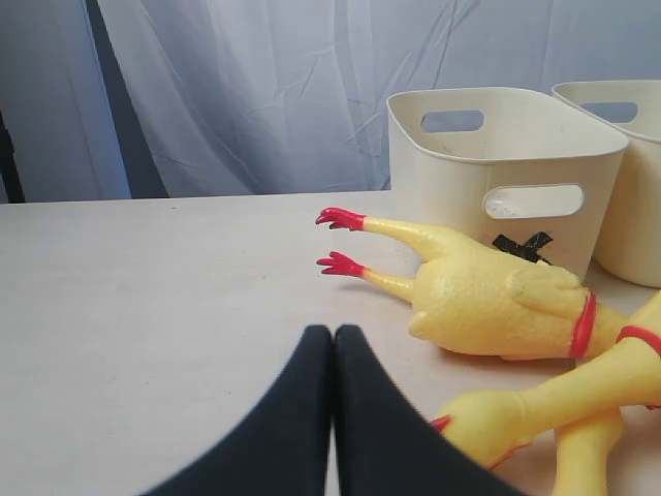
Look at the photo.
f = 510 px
How far is pixel 310,250 from where the picture was taken in cm?
=> 55.9 centimeters
If I'm looking through this camera, how far away is pixel 332,197 in cm?
=> 68.4 centimeters
Pixel 561,419 or pixel 388,175, farther from camera?
=> Pixel 388,175
Looking at this photo, what's the depth of pixel 485,53 in cm?
=> 76.0 centimeters
